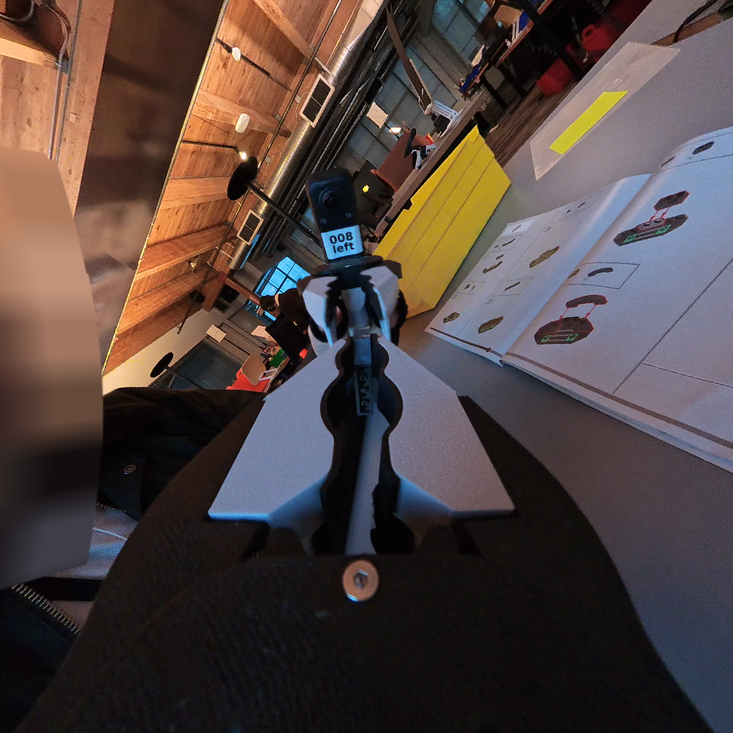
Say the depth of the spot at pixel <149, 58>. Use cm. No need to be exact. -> 226
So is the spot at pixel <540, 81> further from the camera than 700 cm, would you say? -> no
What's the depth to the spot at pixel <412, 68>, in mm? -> 1630
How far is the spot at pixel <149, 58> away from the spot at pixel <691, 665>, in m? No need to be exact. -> 3.61
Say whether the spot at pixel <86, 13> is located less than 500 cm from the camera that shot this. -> yes
